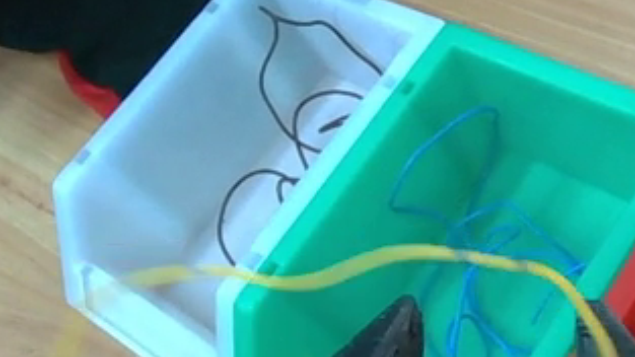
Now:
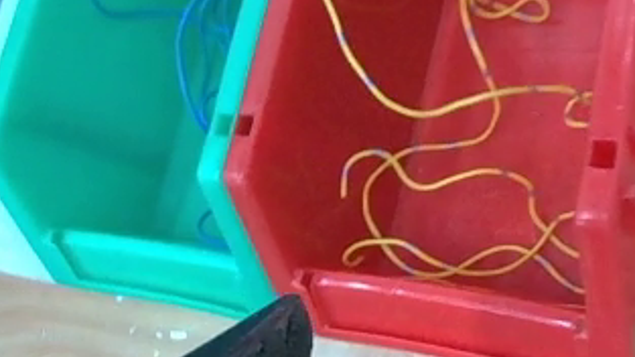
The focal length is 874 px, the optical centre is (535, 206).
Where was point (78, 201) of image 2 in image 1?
out of view
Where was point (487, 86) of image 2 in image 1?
out of view
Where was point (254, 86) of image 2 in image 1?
out of view
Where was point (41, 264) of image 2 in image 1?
out of view
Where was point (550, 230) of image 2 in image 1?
out of view
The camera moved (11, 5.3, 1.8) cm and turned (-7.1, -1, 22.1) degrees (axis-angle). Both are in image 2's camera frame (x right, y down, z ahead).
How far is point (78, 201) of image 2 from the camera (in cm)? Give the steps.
Match in image 1: out of view, so can't triangulate
Depth by eye: about 33.5 cm
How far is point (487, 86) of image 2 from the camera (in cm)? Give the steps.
Match in image 1: out of view, so can't triangulate
Depth by eye: about 31.7 cm
